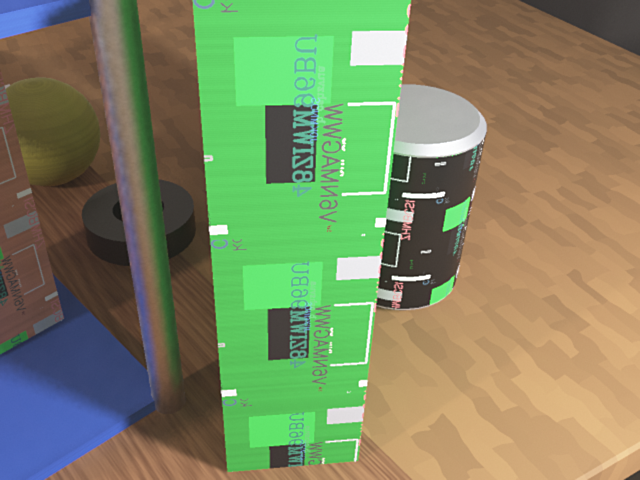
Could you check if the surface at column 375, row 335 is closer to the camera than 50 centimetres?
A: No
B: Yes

B

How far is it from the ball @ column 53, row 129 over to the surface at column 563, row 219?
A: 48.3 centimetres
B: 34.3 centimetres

B

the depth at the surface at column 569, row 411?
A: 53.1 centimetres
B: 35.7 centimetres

B

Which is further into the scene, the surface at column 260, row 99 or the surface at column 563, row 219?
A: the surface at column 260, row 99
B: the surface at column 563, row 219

B

